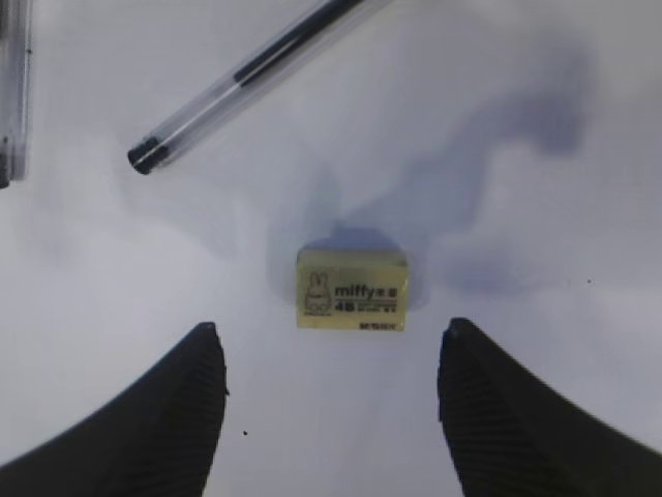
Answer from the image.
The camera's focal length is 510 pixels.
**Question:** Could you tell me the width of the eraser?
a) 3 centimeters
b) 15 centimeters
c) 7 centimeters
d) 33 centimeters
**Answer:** a)

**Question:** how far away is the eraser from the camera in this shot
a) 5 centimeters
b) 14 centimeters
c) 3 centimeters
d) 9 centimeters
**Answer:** b)

